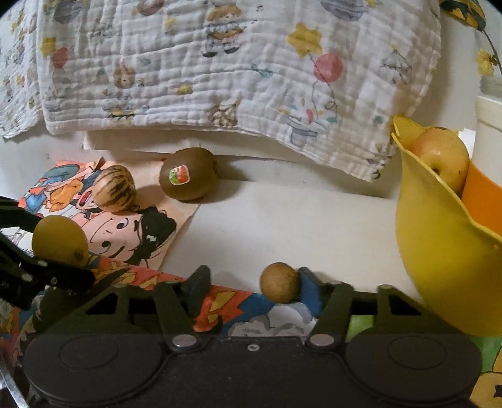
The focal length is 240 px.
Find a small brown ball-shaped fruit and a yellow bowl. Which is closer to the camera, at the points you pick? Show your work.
Small brown ball-shaped fruit: at (279, 281), depth ≈ 14.2 cm
Yellow bowl: at (452, 257), depth ≈ 9.2 cm
Compare the depths: 9.2 < 14.2
Closer to the camera: yellow bowl
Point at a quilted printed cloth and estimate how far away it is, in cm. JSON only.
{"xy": [317, 77], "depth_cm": 16.1}
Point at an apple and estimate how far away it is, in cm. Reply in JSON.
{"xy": [438, 146], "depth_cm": 12.4}
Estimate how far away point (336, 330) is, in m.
0.060
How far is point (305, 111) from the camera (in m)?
0.182
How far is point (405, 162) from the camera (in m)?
0.130
